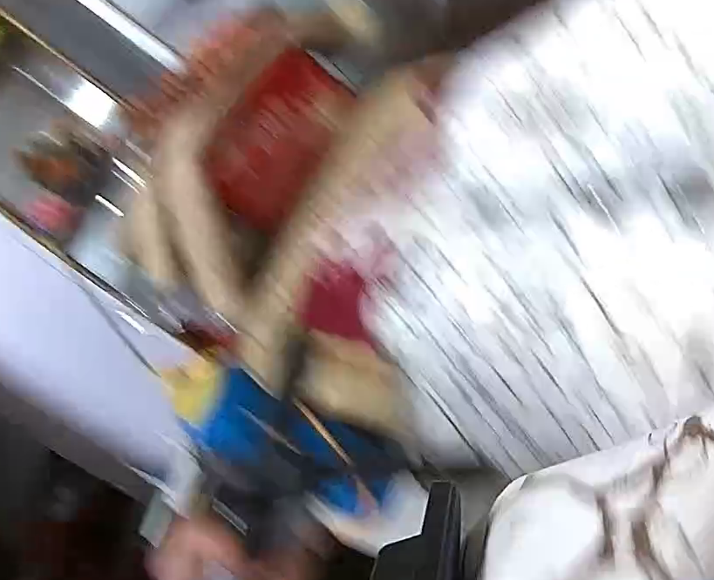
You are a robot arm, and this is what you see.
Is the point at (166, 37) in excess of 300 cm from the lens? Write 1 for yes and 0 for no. 0
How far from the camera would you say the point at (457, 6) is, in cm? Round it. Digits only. 89
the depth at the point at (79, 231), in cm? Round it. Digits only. 147
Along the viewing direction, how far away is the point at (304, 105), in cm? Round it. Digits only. 93
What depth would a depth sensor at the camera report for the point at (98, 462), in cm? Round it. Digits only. 161
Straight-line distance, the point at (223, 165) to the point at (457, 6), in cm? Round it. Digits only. 50
